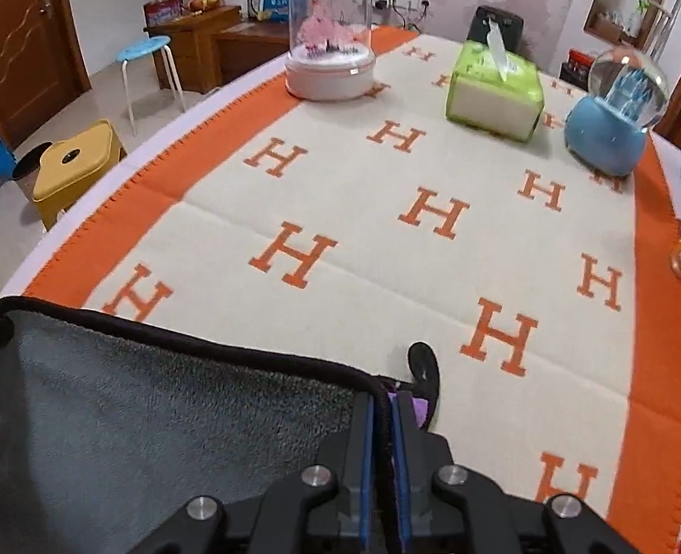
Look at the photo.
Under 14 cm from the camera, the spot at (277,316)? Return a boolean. false
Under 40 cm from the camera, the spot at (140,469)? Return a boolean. true
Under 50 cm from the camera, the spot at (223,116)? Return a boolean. true
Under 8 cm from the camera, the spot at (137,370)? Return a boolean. false
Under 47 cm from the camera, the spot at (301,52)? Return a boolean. true
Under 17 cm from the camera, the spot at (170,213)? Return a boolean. false
